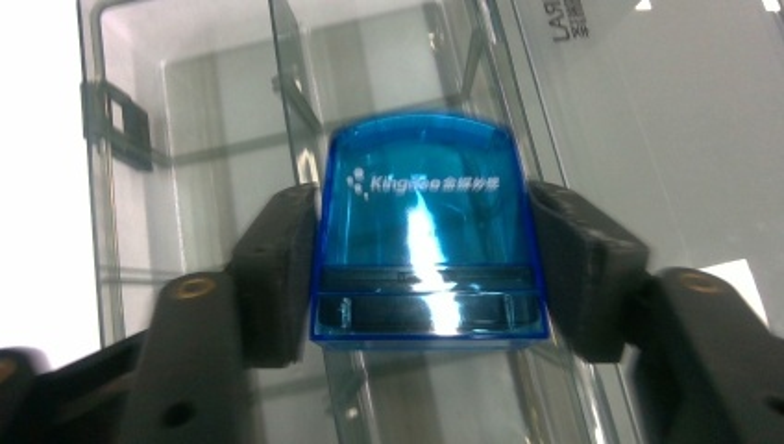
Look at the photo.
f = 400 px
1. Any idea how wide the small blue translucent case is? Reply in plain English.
I'd estimate 4.9cm.
